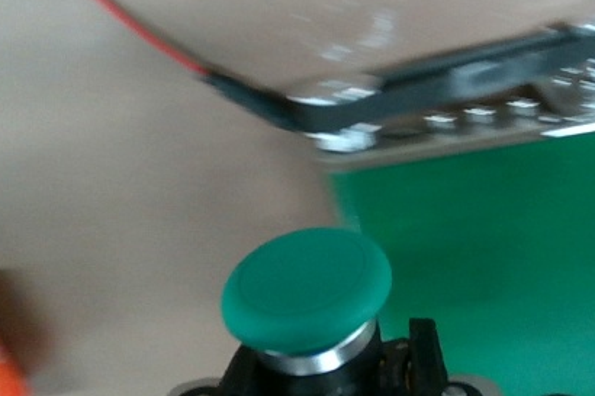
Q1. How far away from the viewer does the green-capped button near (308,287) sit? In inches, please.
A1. 5.2 in

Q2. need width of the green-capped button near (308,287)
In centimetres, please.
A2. 4.0 cm

